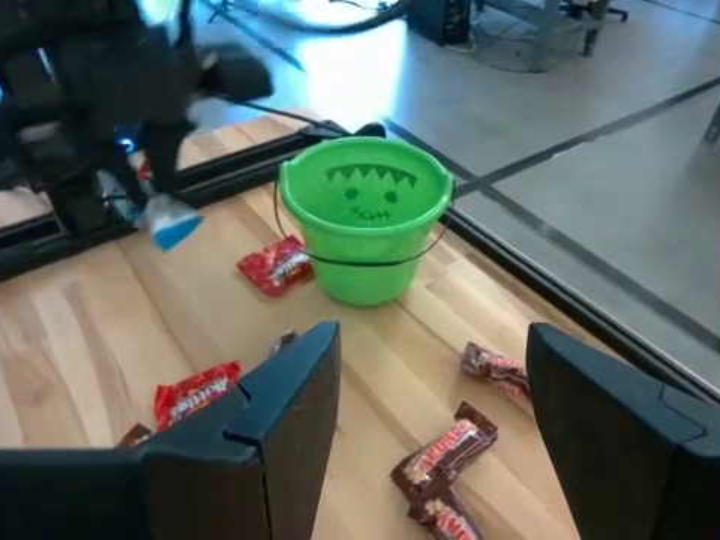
**Which is the more distant of the point at column 371, row 426 and the point at column 182, row 330?**
point at column 182, row 330

**I'd like the distance from the camera to the point at column 687, row 185. In m, please.**
2.23

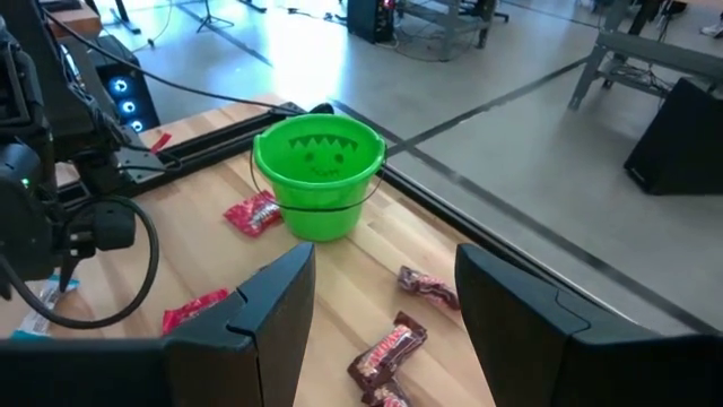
**Which is the more distant of the point at column 45, row 242 and the point at column 124, row 105?**
point at column 124, row 105

**I'd like the distance from the camera to the point at column 150, row 161. In m, please.**
0.61

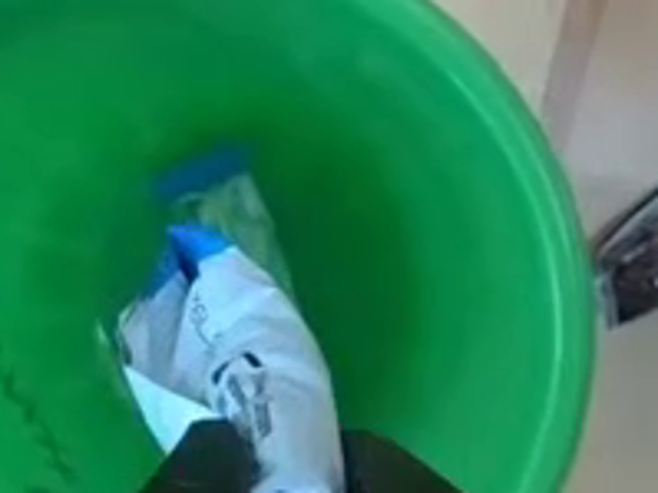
**Which is the more distant of the point at column 467, row 425 and the point at column 239, row 220?**
point at column 239, row 220

**I'd like the distance from the camera to the point at column 219, row 358. In m, please.**
0.13

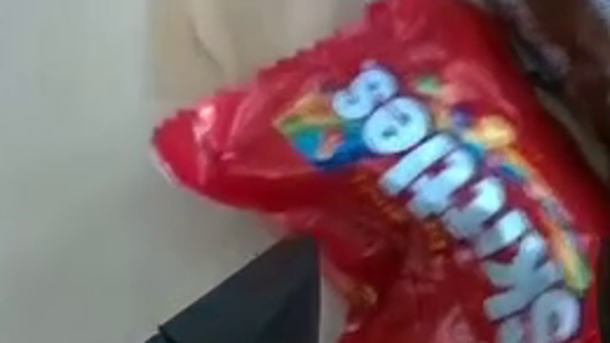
**Which is the more distant of the point at column 278, row 290 and the point at column 36, row 132?**
point at column 36, row 132

**I'd like the distance from the camera to the point at column 465, row 332. In m, please.**
0.11

